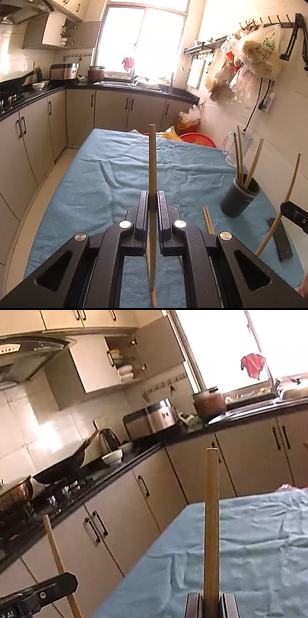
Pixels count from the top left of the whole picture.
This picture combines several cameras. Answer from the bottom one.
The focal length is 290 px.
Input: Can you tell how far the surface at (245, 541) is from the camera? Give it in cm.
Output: Around 48.1 cm
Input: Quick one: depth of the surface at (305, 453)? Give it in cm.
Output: Around 137.7 cm
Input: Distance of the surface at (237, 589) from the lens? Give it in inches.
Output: Around 14.5 in
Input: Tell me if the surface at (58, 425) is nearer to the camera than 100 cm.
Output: No
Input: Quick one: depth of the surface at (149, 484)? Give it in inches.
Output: Around 64.4 in
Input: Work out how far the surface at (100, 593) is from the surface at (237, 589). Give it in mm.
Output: Around 983 mm
